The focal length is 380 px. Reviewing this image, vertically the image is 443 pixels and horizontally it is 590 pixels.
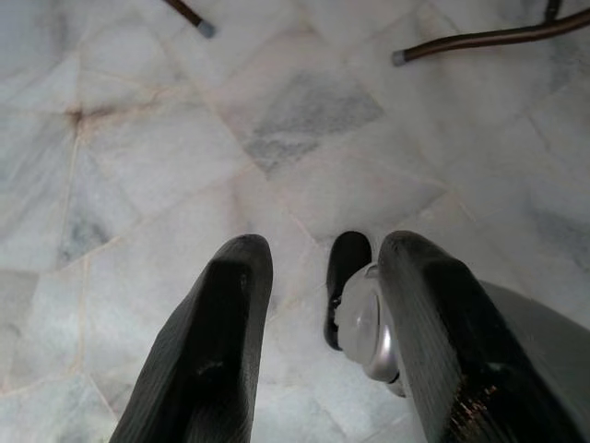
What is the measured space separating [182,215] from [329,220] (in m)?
0.28

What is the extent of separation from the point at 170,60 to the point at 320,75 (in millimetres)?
312

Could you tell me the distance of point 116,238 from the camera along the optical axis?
2.355 ft

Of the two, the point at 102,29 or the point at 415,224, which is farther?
the point at 102,29

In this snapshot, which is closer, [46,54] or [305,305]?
[305,305]

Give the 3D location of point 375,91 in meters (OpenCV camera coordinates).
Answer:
(0.154, -0.245, 0.719)

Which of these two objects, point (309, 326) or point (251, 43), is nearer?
point (309, 326)

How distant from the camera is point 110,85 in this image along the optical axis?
0.78 m

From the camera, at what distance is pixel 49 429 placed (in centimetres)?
68.1

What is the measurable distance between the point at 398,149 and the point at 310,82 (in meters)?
0.21

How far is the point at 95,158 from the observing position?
2.455 ft

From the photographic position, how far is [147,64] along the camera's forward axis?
77.2 centimetres

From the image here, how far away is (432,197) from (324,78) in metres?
0.31

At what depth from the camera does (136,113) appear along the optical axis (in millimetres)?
755

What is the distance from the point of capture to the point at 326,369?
649 millimetres

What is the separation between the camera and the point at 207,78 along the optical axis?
75.0 centimetres

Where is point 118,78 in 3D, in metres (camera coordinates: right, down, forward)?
(-0.369, -0.291, 0.775)

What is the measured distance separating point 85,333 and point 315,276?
44.5 cm

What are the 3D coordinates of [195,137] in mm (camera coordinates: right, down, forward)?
(-196, -160, 733)

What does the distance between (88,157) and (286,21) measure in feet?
1.59

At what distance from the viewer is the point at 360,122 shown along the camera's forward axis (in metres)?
0.71
